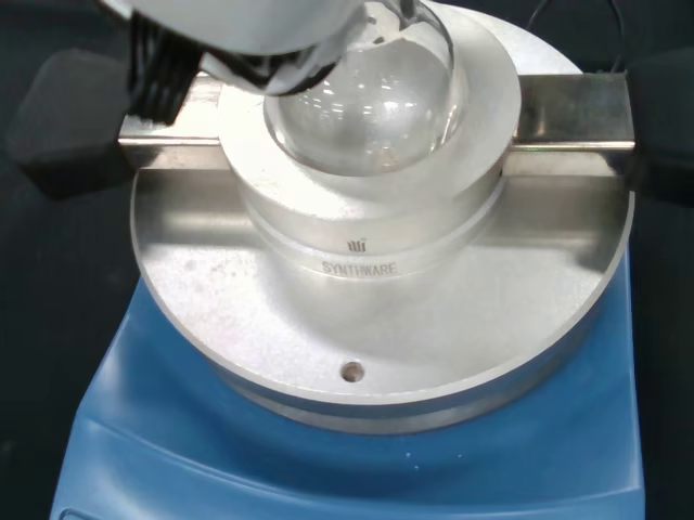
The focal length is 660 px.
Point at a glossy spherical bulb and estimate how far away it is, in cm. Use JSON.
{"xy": [386, 107], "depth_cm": 15.2}
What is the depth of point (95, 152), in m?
0.178
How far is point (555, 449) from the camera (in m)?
0.182
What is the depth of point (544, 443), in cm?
18.3
